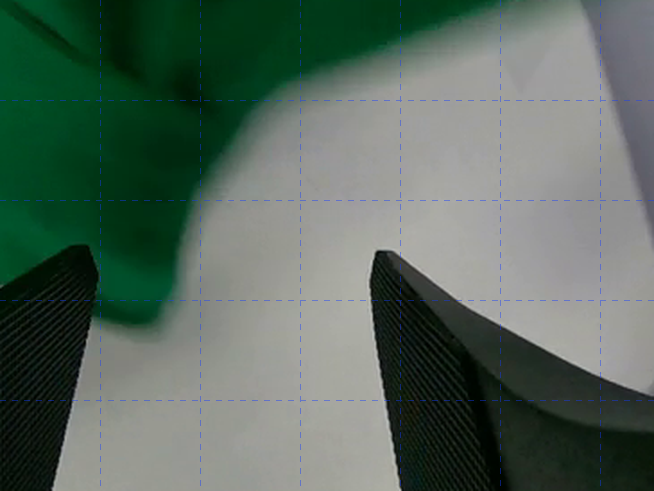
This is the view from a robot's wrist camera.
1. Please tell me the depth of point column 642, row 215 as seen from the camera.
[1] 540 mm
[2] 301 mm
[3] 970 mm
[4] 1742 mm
1
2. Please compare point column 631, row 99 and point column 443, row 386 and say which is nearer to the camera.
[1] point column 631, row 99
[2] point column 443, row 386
2
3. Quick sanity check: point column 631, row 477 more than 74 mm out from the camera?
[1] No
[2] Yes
1
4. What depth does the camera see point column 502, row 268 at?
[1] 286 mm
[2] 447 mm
2
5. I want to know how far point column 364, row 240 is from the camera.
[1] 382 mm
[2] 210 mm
1
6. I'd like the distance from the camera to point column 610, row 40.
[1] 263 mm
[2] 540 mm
2
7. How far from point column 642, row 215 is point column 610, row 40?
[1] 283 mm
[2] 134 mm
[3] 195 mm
2
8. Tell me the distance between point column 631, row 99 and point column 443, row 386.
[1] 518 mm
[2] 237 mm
1
